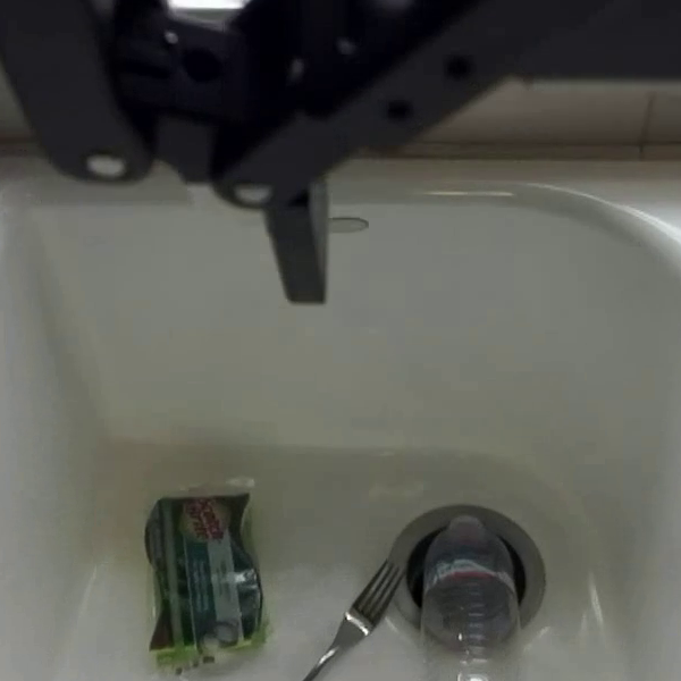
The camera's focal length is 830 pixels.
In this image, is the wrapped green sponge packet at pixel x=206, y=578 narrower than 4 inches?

yes

